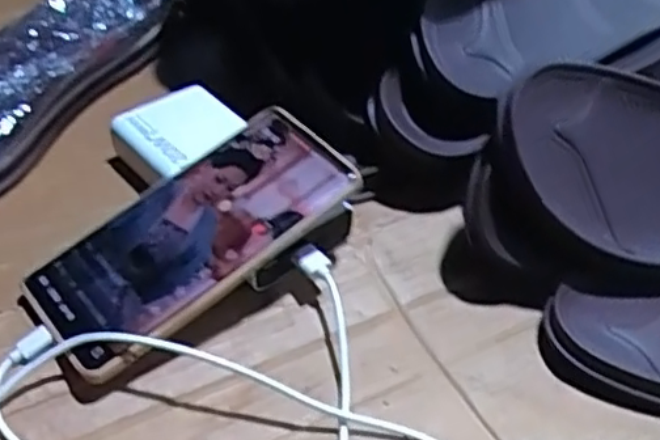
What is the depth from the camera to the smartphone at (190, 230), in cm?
39.1
